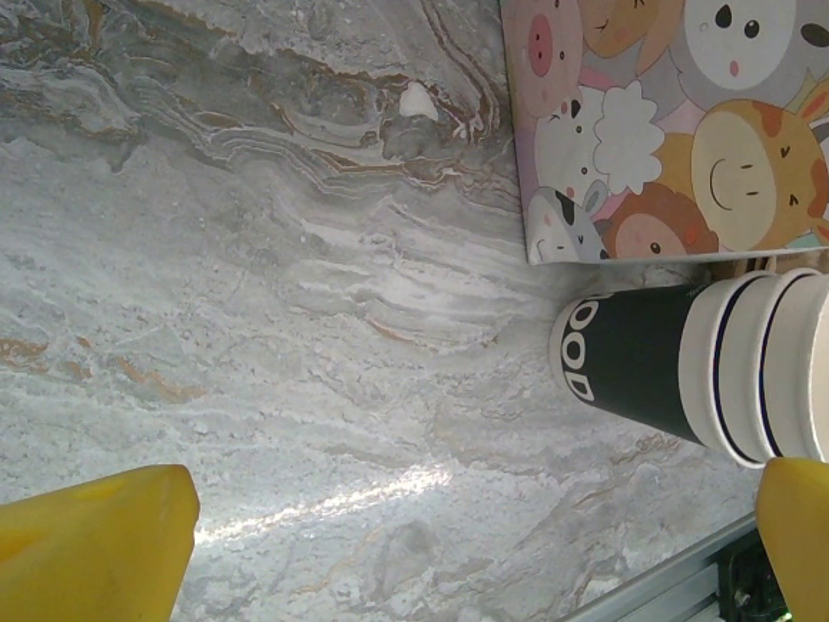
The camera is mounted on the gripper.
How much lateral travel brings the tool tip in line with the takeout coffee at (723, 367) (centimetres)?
About 10.1 centimetres right.
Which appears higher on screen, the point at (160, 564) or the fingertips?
In the image, the fingertips appear higher than the point at (160, 564).
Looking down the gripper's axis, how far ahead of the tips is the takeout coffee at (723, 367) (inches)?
Close to 4.7 inches.
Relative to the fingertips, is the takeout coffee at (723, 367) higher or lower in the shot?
The takeout coffee at (723, 367) is higher in the shot.
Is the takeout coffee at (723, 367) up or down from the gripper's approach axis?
You'd move down.
